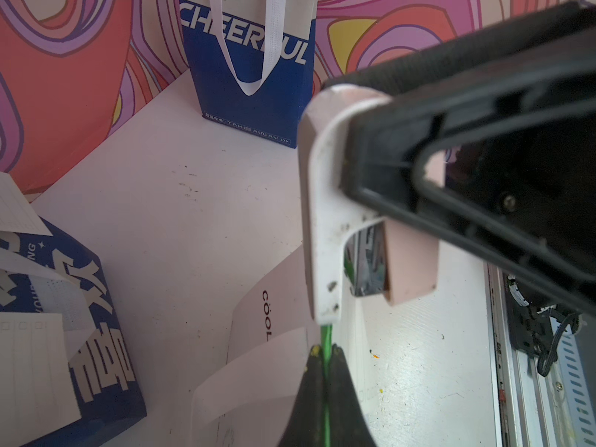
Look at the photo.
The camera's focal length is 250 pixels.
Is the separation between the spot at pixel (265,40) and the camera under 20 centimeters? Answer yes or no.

No

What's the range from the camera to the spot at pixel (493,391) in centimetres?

About 33.0 centimeters

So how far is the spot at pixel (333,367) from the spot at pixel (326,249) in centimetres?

About 4.0 centimeters

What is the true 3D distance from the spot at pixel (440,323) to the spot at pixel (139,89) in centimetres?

About 67.4 centimeters

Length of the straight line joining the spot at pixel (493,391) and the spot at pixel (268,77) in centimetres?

About 55.0 centimeters

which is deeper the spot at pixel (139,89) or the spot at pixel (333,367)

The spot at pixel (139,89)

